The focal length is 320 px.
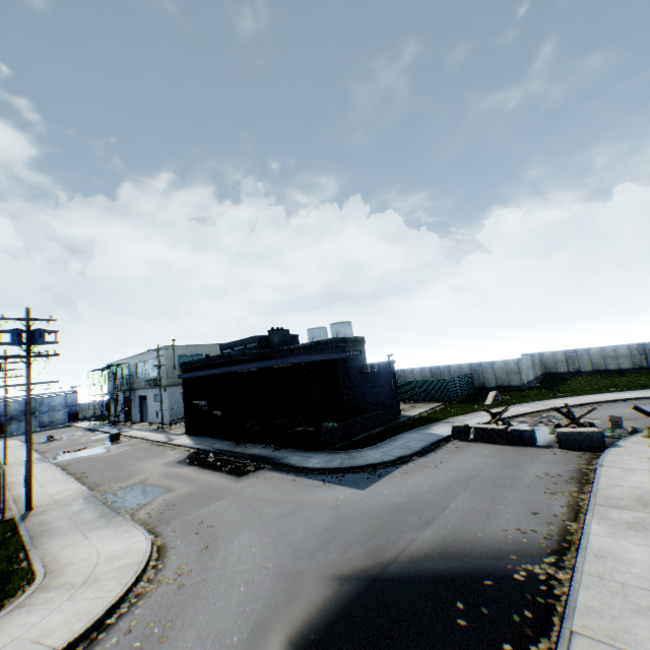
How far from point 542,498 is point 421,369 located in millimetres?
30801

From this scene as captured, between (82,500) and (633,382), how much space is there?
4243 centimetres

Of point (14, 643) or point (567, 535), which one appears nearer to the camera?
point (14, 643)

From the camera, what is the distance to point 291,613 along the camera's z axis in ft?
24.0

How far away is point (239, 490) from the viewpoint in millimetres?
15570

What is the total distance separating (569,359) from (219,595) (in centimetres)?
4727

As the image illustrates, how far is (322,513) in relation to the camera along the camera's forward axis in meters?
12.1

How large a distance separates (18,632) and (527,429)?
65.9 ft

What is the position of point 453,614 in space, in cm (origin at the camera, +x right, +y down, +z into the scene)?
(267, 602, 675)

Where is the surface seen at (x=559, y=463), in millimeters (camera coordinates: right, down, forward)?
(10146, 6009, 14086)

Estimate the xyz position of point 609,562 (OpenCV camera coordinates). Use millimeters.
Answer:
(6530, 5436, 7449)

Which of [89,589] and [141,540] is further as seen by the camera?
[141,540]

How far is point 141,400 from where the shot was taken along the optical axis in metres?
48.2

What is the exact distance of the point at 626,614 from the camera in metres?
6.02

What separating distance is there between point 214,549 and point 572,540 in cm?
1039

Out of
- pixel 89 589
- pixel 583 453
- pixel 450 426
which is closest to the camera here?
pixel 89 589

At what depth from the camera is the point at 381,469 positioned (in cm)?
1602

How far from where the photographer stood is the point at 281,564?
30.2ft

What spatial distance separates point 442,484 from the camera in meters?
13.3

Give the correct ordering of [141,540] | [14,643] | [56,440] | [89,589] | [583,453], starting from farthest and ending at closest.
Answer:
1. [56,440]
2. [583,453]
3. [141,540]
4. [89,589]
5. [14,643]

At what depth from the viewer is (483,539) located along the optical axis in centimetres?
923

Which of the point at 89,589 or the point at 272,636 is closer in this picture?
the point at 272,636

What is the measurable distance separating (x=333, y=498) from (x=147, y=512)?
8165mm
